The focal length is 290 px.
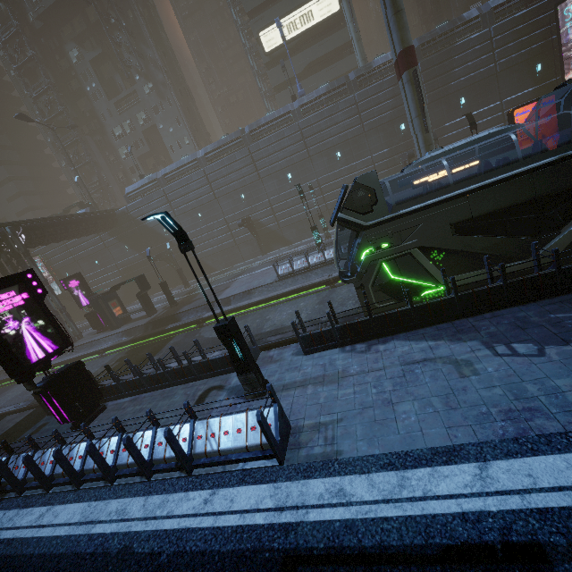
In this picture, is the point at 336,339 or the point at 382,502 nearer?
the point at 382,502

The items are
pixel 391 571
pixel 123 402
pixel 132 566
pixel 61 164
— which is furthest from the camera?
pixel 61 164

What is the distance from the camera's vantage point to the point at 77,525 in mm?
6465

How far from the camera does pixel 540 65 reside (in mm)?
25094

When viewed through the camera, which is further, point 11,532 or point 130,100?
point 130,100

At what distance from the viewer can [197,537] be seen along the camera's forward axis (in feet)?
16.9

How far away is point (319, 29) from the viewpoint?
3675 centimetres

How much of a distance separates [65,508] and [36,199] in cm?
7176

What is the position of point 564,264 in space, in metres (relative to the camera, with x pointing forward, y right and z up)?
(8.90, 8.66, 0.68)

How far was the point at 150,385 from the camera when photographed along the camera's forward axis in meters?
11.4

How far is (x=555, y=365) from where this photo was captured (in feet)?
18.5

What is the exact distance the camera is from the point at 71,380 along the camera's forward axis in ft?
35.1

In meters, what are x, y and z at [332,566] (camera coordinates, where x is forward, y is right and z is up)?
(4.02, 0.66, -3.94)

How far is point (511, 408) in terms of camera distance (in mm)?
5160

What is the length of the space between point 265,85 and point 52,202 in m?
51.2

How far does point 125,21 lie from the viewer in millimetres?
42219

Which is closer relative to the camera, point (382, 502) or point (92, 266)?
point (382, 502)

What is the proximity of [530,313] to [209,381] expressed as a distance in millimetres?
9965

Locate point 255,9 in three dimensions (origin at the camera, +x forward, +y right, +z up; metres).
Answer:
(37.12, -4.00, 35.91)

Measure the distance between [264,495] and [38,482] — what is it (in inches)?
274

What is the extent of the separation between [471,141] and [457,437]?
8460 millimetres

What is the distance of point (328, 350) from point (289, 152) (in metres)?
27.5

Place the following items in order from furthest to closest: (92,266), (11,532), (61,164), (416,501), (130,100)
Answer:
(61,164), (130,100), (92,266), (11,532), (416,501)
